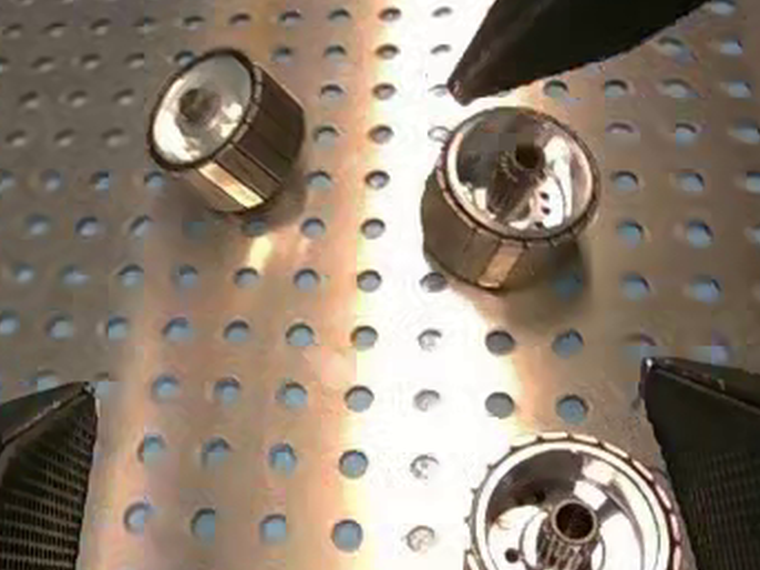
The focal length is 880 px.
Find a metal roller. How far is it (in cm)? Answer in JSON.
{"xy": [224, 129], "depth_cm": 26.8}
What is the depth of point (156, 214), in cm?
29.2
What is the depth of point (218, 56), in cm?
28.0
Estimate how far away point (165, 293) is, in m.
0.28
